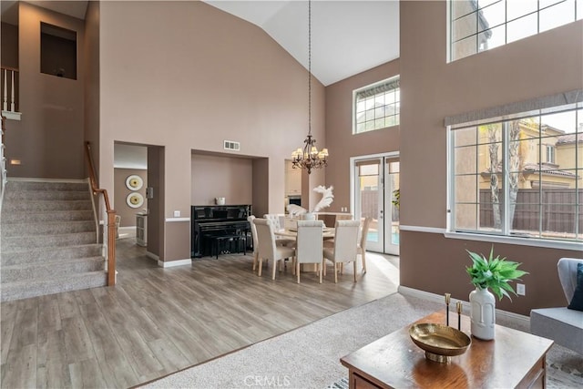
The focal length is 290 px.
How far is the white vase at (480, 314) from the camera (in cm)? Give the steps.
Edges: (482, 288), (482, 340)
Physical size ≈ 31.9 cm
Apparent size = 340 - 288 = 52 px
Depth = focal length * physical size / apparent size = 290 * 31.9 / 52 = 177.9 cm
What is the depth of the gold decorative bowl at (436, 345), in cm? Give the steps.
Edges: (408, 330), (468, 348)
Physical size ≈ 36.2 cm
Apparent size = sqrt((468 - 408)^2 + (348 - 330)^2) = 63 px
Depth = focal length * physical size / apparent size = 290 * 36.2 / 63 = 166.6 cm
